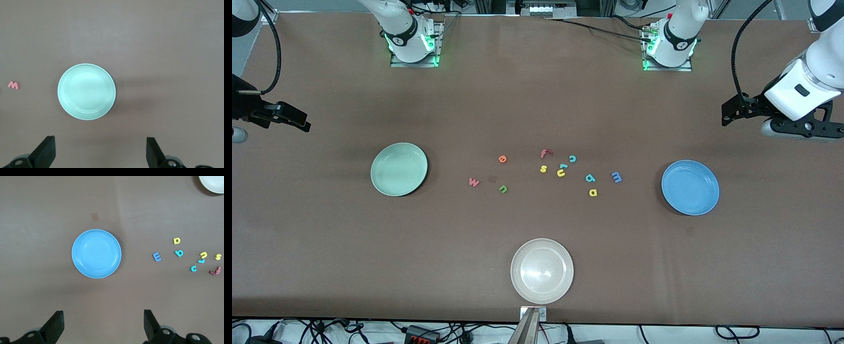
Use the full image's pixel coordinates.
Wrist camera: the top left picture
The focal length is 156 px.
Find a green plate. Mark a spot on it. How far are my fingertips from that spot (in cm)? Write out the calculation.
Where the fingertips would meet: at (102, 140), depth ≈ 16.4 cm
Green plate: at (86, 91), depth ≈ 55.2 cm
Forward = object depth - fingertip depth = 55.2 - 16.4 = 38.8 cm
Right of the fingertips ≈ -8.0 cm
Down from the fingertips ≈ -3.3 cm
Straight-line distance = sqrt(forward^2 + right^2 + down^2) = sqrt(38.8^2 + (-8.0)^2 + (-3.3)^2) = 39.8 cm
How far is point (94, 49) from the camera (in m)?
0.531
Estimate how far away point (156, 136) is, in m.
0.587
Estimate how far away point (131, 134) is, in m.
0.585
